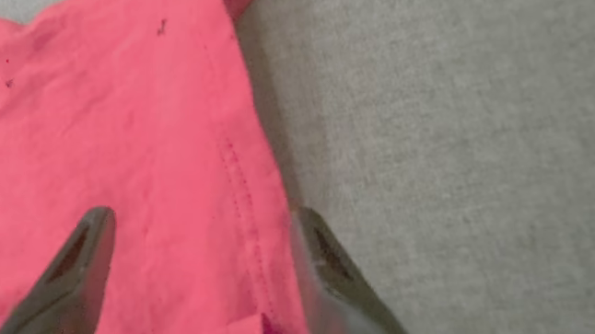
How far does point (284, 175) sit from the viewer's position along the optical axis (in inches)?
6.12

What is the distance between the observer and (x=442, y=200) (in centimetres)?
14.4

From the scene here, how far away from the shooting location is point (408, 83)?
15.4 cm

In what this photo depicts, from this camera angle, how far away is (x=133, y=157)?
0.16 m

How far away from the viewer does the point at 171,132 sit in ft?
0.52

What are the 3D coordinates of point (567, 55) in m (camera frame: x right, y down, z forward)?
(0.074, -0.031, 0.146)

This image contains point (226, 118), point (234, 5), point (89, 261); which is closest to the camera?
point (89, 261)

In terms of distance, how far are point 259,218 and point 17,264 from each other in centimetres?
10.2

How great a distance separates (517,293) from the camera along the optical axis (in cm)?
13.5

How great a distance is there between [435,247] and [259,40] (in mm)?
92

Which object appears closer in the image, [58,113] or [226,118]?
[226,118]

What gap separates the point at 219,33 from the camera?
145 mm

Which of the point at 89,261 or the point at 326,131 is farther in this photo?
the point at 326,131

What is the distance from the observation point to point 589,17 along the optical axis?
148 millimetres

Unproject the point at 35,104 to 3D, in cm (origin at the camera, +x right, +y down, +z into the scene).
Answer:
(-10.9, -2.7, 17.4)

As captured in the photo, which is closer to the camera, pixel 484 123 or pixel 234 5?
pixel 484 123

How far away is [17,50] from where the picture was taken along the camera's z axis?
0.18m

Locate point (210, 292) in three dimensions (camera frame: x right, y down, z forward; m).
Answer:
(-0.027, 0.040, 0.142)

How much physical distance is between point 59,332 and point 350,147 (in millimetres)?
106

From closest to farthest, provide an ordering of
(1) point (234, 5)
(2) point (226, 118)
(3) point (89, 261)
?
(3) point (89, 261), (2) point (226, 118), (1) point (234, 5)

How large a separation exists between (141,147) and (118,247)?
3.8cm

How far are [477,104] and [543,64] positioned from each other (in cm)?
2.0

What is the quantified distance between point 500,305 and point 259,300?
0.214 feet
